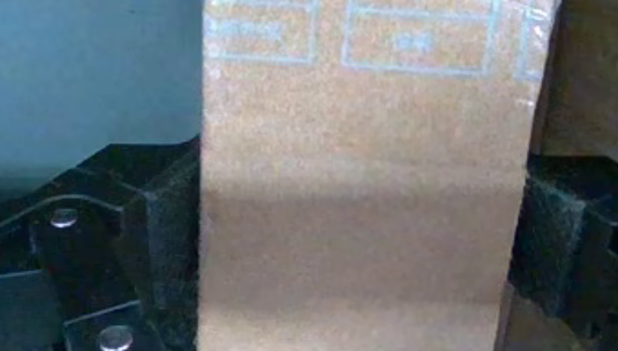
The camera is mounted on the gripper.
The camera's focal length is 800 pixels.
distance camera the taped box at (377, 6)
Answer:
11.7 centimeters
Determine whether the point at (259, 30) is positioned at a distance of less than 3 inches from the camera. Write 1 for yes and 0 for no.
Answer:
0
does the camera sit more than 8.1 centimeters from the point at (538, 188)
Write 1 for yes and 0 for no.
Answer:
1
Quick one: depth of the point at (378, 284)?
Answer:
13.5 centimeters
